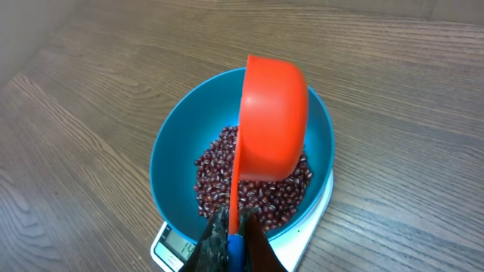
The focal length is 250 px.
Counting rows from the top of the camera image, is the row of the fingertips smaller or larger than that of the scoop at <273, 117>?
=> larger
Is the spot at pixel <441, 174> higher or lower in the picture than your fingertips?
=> higher
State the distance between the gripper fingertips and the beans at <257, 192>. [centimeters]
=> ~13.5 cm
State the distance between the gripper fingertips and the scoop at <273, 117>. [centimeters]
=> ~4.3 cm
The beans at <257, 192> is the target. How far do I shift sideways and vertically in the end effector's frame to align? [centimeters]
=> right by 1.6 cm, then down by 7.2 cm
